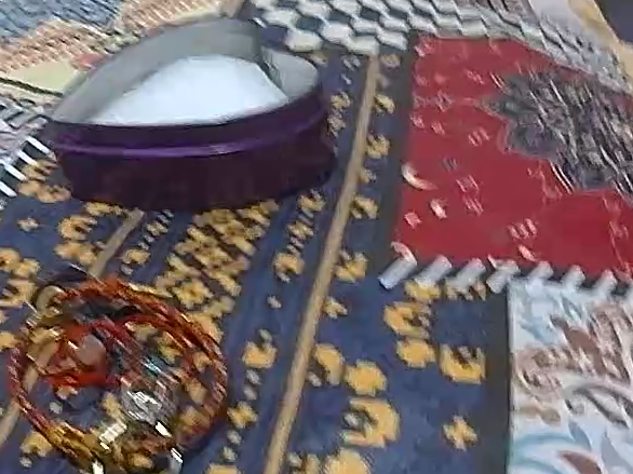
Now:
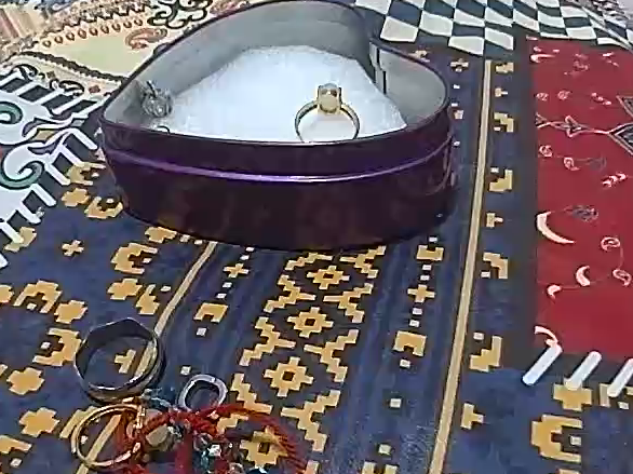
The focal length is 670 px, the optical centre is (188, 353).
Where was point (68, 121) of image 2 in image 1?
[24, 131]
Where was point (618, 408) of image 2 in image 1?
[464, 299]
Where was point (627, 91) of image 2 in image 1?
[502, 70]
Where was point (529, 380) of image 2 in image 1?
[387, 283]
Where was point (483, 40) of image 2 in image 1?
[377, 42]
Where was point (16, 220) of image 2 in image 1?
out of view
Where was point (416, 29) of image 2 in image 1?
[318, 37]
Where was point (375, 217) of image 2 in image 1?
[267, 181]
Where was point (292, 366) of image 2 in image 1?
[197, 287]
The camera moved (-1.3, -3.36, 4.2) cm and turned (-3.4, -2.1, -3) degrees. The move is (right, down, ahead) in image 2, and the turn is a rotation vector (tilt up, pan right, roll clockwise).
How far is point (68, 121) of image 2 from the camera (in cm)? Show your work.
Match in image 1: (24, 131)
Lens distortion: too large to triangulate
Depth ≈ 23.8 cm
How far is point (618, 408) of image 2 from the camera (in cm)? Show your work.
Match in image 1: (464, 299)
Lens distortion: too large to triangulate
Depth ≈ 12.5 cm
